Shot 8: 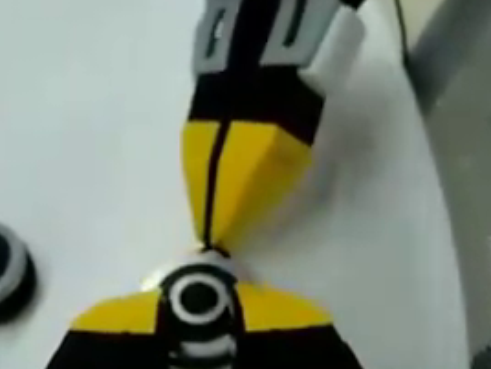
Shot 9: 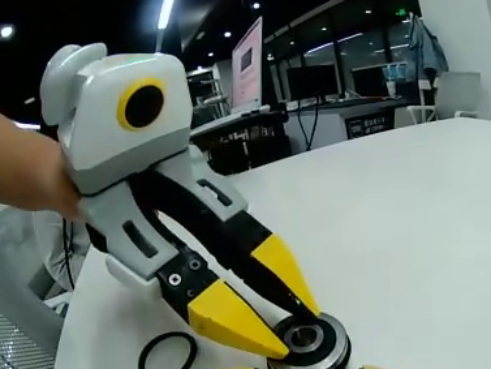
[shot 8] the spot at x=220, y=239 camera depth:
5.6 inches.
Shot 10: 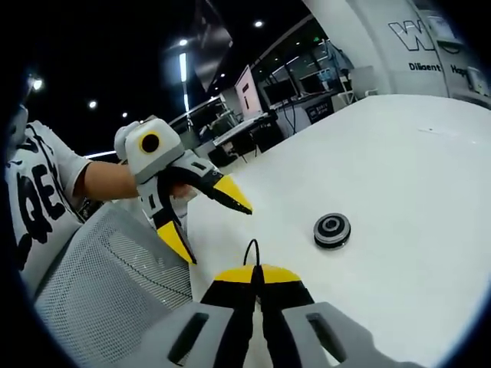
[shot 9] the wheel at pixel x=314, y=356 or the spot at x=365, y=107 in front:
The wheel at pixel x=314, y=356.
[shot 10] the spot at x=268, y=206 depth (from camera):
11.2 inches.
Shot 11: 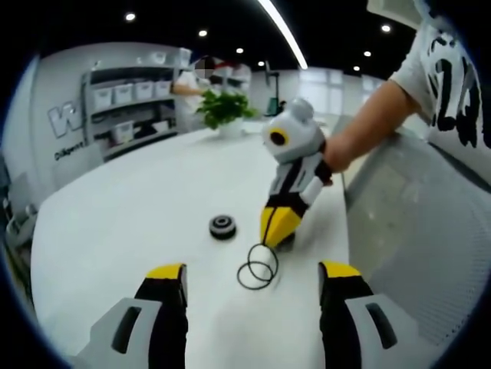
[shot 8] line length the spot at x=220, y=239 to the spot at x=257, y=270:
1.0 inches.
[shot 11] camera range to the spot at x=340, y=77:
142.2 inches.
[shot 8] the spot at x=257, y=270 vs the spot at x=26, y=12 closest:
The spot at x=257, y=270.
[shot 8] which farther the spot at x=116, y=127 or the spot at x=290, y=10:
The spot at x=116, y=127.
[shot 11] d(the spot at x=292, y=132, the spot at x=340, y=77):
218.0 inches.
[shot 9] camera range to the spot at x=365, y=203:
10.9 inches.
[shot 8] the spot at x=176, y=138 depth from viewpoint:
8.3 inches.
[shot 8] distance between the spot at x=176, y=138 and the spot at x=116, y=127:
1.5 inches.
